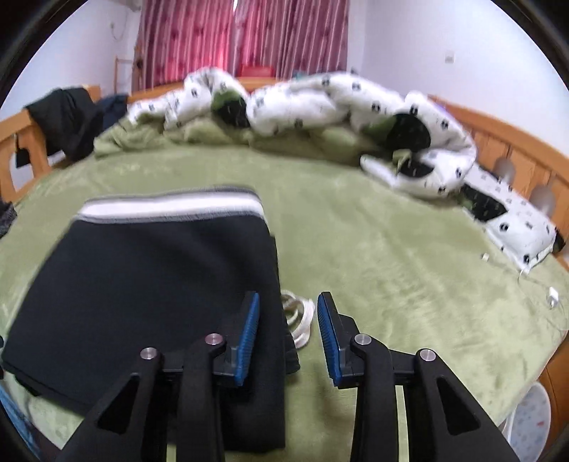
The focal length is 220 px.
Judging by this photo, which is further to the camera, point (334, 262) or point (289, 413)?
point (334, 262)

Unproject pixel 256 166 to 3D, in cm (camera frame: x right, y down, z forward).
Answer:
(-8.3, -19.6, 53.7)

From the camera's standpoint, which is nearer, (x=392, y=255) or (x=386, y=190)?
(x=392, y=255)

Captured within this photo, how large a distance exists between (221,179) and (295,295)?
34.1 centimetres

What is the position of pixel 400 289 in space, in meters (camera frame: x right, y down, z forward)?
(0.140, 0.058, 0.246)

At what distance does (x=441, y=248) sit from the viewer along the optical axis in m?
0.328

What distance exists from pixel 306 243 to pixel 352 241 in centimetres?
7.3

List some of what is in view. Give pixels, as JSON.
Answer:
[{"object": "pants", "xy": [149, 284]}]

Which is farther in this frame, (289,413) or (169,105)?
(169,105)

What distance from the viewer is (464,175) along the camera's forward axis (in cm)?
45.6

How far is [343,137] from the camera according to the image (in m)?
0.566

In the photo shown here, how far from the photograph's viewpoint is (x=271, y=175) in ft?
1.616

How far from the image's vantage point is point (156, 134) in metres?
0.652

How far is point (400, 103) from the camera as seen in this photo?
0.461m

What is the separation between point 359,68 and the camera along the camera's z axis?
1.809m

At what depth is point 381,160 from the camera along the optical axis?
57.1 cm

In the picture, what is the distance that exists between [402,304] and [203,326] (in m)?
0.214

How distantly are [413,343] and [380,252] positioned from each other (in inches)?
5.91
